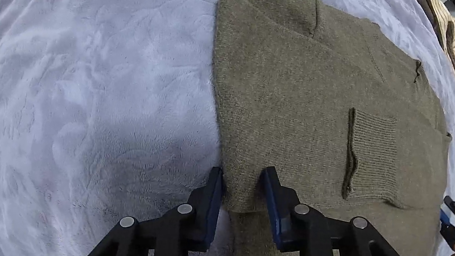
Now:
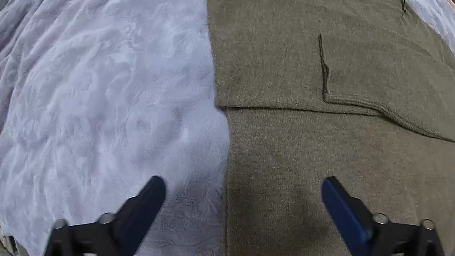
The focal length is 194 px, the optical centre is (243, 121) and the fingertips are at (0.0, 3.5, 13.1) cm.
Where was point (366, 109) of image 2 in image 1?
[377, 200]
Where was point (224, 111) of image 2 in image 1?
[232, 214]
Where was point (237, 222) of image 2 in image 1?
out of view
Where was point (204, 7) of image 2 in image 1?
[209, 34]
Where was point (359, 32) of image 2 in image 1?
[383, 104]
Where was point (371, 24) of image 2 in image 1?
[393, 93]
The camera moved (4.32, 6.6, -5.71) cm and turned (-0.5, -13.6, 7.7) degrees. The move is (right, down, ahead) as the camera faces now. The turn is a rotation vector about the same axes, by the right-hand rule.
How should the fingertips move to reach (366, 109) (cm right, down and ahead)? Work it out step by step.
In image 1: (377, 200)
Lens distortion: too large to triangulate
Depth by eye ≈ 16.6 cm
Right of the camera ≈ 12.4 cm
Down from the camera ≈ -1.2 cm
Offset = (right, down, depth) - fingertips = (12.4, -1.2, 16.6) - (0.0, 3.5, 13.1) = (12.4, -4.7, 3.5) cm
Between the fingers? no
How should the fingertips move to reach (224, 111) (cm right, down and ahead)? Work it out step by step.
In image 1: (232, 214)
Lens distortion: small
Without the rotation = (232, 214) rotated by (0.5, 13.6, -7.7) degrees = (291, 212)
Disparity in y = 212 - 111 = 101 px
Pixels from centre = 212 - 121 = 91 px
Depth = (focal length * move down - pixels from centre * move ahead) / disparity = (194 * 6.6 - 91 * (-5.71)) / 101 = (1280.4 - (-519.61)) / 101 = 1800.01 / 101 = 17.8 cm
Right of the camera = (x - centre x) * depth / focal length = (224 - 243) * 17.8 / 194 = -1.7 cm
Down from the camera = (y - centre y) * depth / focal length = (111 - 121) * 17.8 / 194 = -0.9 cm
Offset = (right, down, depth) - fingertips = (-1.7, -0.9, 17.8) - (0.0, 3.5, 13.1) = (-1.7, -4.4, 4.7) cm
Between the fingers? no
